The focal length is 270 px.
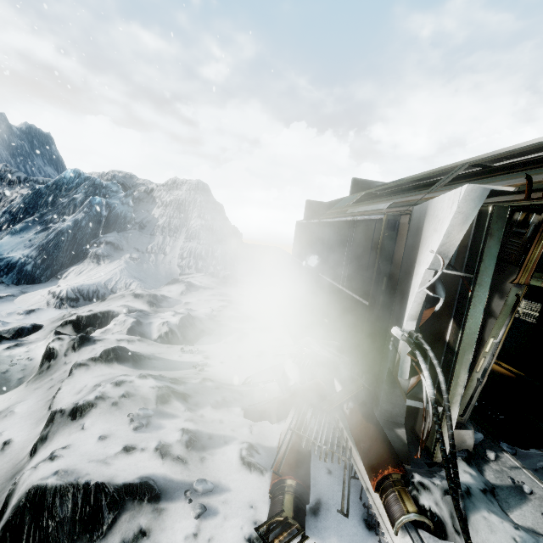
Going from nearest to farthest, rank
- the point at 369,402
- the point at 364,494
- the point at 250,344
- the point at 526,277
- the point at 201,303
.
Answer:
the point at 526,277 < the point at 364,494 < the point at 369,402 < the point at 250,344 < the point at 201,303

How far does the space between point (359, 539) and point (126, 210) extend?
628 inches

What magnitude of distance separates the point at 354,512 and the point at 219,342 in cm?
404

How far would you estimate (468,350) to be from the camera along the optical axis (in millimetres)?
2717

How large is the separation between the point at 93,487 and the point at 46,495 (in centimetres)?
32

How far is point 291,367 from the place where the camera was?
181 inches

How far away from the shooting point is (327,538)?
7.38 ft

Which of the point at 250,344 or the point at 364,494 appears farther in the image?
the point at 250,344

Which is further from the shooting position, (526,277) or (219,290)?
(219,290)

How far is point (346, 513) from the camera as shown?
7.45 ft

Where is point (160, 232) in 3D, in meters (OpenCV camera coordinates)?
(-5.73, -2.04, 14.05)

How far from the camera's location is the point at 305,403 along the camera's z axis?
3.61 meters

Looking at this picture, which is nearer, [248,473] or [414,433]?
[248,473]

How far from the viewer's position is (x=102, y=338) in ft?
17.0

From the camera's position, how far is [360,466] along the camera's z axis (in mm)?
2840

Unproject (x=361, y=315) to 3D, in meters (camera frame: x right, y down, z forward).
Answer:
(1.54, 0.75, 4.66)

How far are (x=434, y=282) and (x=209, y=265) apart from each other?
11599mm

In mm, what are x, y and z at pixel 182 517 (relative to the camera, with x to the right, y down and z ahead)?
(-731, 2032, 2238)

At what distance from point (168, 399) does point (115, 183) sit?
16.7 metres

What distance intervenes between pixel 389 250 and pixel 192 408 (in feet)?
12.0

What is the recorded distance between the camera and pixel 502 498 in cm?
257

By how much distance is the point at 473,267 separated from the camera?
265 centimetres

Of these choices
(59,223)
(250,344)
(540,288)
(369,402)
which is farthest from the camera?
(59,223)
